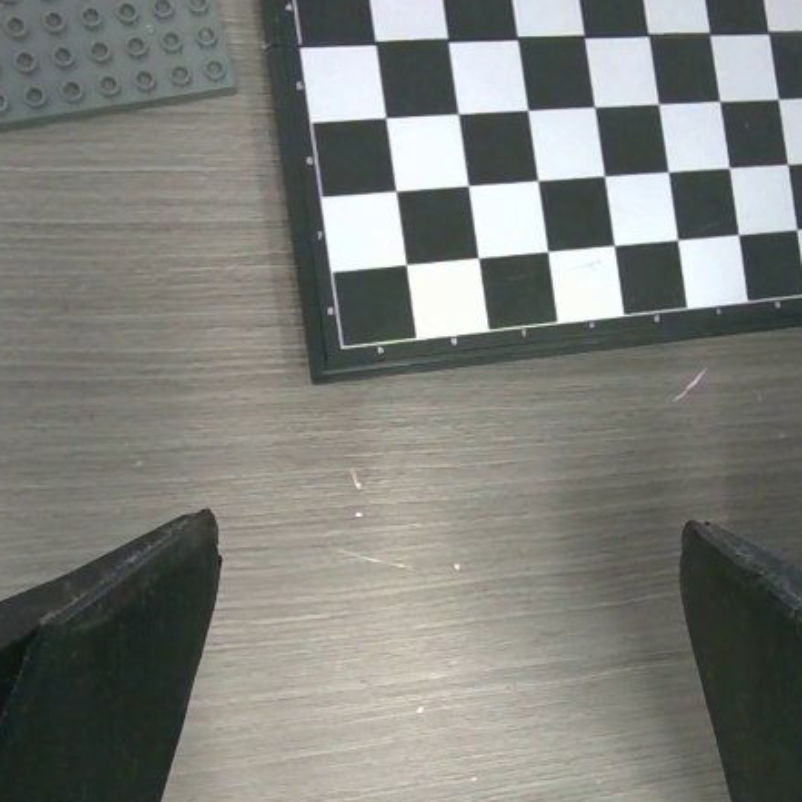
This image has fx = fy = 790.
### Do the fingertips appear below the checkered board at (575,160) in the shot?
yes

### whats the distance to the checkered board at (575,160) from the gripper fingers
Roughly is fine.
approx. 29 centimetres

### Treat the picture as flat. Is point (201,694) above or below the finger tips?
below

